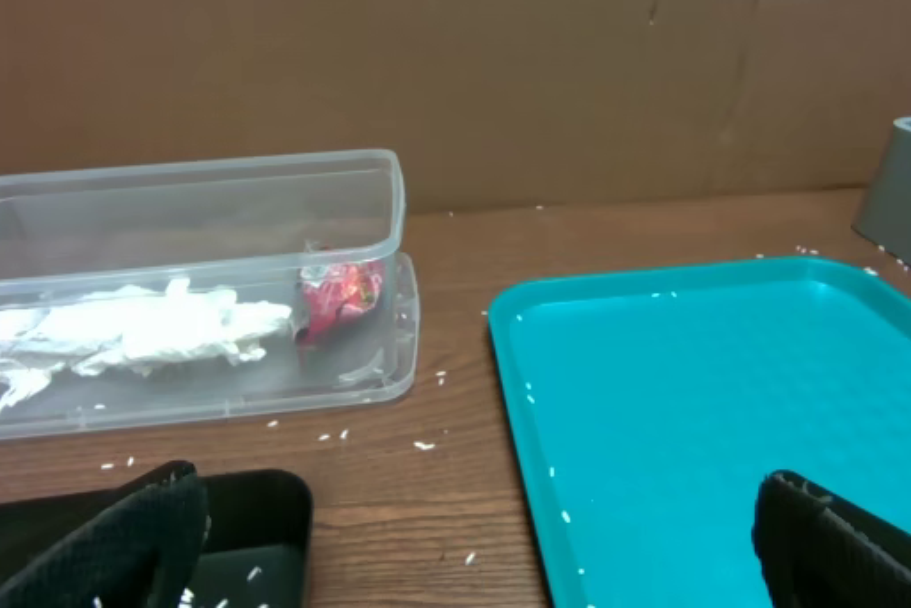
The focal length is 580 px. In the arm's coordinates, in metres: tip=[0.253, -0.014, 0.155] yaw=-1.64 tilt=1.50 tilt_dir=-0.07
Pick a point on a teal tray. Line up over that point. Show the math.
Teal tray: pixel (748, 411)
Spot straight below the gripper: below the picture
Gap right in the picture ≈ 0.157 m
Gap up in the picture ≈ 0.195 m
Picture right, in the arm's axes = (cos(yaw), sin(yaw)) = (cos(-1.64), sin(-1.64)) = (-0.069, -0.998)
Picture up, in the arm's axes = (-sin(yaw), cos(yaw)) = (0.998, -0.069)
Move = gap right × picture right + gap up × picture up = 0.157 × (-0.069, -0.998) + 0.195 × (0.998, -0.069) = (0.184, -0.170) m
Goal = tip + move = (0.253, -0.014) + (0.184, -0.170) = (0.437, -0.184) m
Distance to move = √(0.184² + (-0.170)²) = 0.251 m
Lined up before the move (within 0.02 m)? 0.251 ≥ 0.02, so no
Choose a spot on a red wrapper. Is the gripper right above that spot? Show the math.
Red wrapper: pixel (343, 296)
Spot straight below the gripper: below the picture
Gap right in the picture ≈ -0.082 m
Gap up in the picture ≈ 0.222 m
Picture right, in the arm's axes = (cos(yaw), sin(yaw)) = (cos(-1.64), sin(-1.64)) = (-0.069, -0.998)
Picture up, in the arm's axes = (-sin(yaw), cos(yaw)) = (0.998, -0.069)
Move = gap right × picture right + gap up × picture up = -0.082 × (-0.069, -0.998) + 0.222 × (0.998, -0.069) = (0.227, 0.067) m
Goal = tip + move = (0.253, -0.014) + (0.227, 0.067) = (0.480, 0.053) m
Distance to move = √(0.227² + 0.067²) = 0.237 m
Lined up (within 0.02 m)? 0.237 ≥ 0.02, so no
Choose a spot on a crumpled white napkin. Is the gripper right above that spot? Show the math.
Crumpled white napkin: pixel (125, 329)
Spot straight below the gripper: below the picture
Gap right in the picture ≈ -0.211 m
Gap up in the picture ≈ 0.215 m
Picture right, in the arm's axes = (cos(yaw), sin(yaw)) = (cos(-1.64), sin(-1.64)) = (-0.069, -0.998)
Picture up, in the arm's axes = (-sin(yaw), cos(yaw)) = (0.998, -0.069)
Move = gap right × picture right + gap up × picture up = -0.211 × (-0.069, -0.998) + 0.215 × (0.998, -0.069) = (0.229, 0.196) m
Goal = tip + move = (0.253, -0.014) + (0.229, 0.196) = (0.482, 0.182) m
Distance to move = √(0.229² + 0.196²) = 0.301 m
Lined up (within 0.02 m)? 0.301 ≥ 0.02, so no
